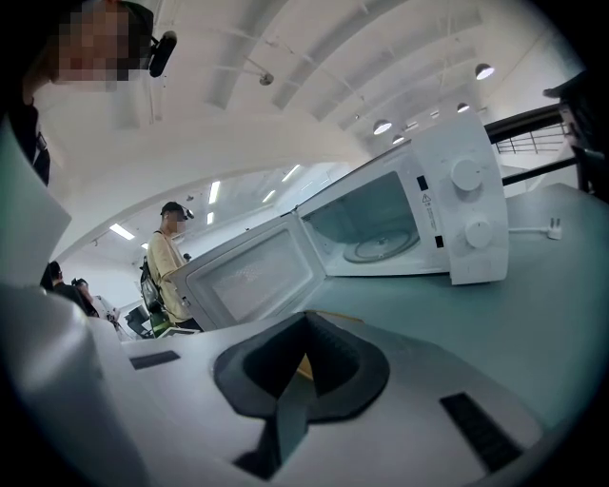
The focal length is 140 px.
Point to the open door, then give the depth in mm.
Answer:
[252, 270], 338 mm

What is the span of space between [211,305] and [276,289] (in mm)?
161

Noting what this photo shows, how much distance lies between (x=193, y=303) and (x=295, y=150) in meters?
3.693

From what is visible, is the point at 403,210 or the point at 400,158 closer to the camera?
the point at 400,158

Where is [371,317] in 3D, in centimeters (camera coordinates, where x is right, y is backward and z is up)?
(12.2, -23.7, -14.0)

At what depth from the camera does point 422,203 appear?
0.190m

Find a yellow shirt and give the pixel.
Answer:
(167, 262)

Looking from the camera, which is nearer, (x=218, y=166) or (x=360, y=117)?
(x=218, y=166)

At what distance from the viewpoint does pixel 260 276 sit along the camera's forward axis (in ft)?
1.138

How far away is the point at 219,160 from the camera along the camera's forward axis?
1.960 metres

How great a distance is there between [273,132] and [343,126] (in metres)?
3.235

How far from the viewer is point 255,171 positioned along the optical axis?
2502mm

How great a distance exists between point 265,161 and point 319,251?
276.8cm

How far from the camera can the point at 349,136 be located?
16.444 ft

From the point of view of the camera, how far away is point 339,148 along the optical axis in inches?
170.39

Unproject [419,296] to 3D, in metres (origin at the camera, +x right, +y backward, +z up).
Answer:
(0.207, -0.214, -0.099)

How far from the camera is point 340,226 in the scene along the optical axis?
555 millimetres

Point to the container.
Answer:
[305,368]

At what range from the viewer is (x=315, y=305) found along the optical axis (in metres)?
0.360

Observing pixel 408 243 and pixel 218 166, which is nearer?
pixel 408 243
